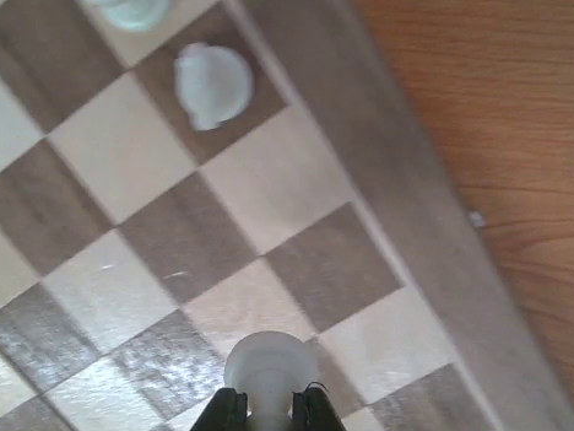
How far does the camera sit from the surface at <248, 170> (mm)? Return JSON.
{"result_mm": 132}
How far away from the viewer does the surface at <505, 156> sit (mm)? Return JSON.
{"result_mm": 156}
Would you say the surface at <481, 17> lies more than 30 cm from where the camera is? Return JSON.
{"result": false}
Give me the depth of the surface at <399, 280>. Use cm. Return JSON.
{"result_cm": 14.1}
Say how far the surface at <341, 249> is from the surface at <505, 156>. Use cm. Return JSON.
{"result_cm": 6.3}
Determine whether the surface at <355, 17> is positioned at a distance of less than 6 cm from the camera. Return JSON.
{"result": false}
